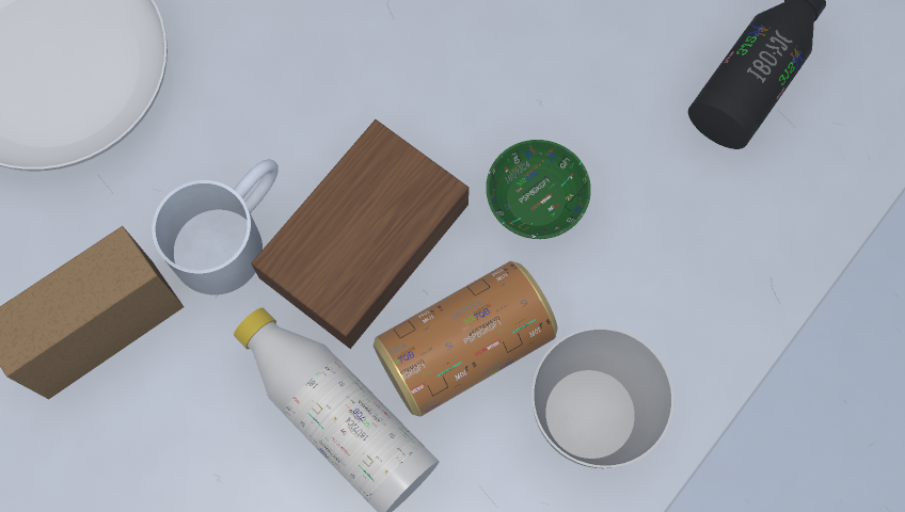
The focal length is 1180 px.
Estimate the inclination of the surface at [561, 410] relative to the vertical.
90 deg
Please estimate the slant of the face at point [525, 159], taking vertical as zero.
42 deg
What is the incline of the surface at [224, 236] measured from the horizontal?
0 deg
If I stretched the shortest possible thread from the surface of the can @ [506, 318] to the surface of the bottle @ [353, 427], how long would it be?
1.0 centimetres
